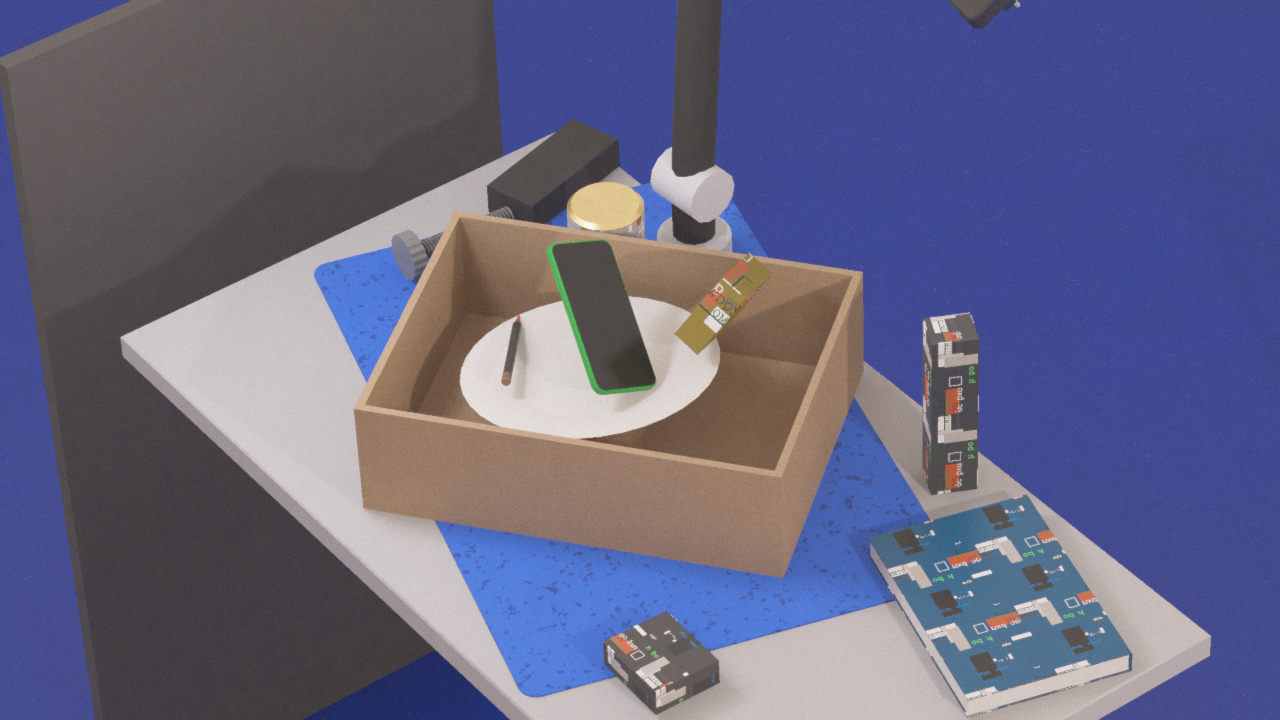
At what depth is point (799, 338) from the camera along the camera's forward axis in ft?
14.88

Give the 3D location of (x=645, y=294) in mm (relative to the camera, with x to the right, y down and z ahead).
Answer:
(5, -62, 4556)

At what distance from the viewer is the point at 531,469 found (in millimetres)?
4332

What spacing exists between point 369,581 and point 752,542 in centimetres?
35.5

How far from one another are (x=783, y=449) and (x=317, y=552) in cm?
102.4

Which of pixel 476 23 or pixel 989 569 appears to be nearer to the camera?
pixel 989 569

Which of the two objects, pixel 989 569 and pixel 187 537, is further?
pixel 187 537

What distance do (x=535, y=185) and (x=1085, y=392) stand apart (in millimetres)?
1164

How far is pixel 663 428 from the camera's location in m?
4.49

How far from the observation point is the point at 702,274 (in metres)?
4.52

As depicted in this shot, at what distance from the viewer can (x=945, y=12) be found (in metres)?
6.29

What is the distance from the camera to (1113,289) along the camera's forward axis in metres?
5.83

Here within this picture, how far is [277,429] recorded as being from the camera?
451.7cm

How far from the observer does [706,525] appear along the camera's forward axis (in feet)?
14.16

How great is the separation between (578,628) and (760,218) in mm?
1743

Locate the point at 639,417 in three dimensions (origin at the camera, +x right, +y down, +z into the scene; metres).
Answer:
(0.000, 0.052, 4.364)

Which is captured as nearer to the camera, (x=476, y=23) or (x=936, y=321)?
(x=936, y=321)
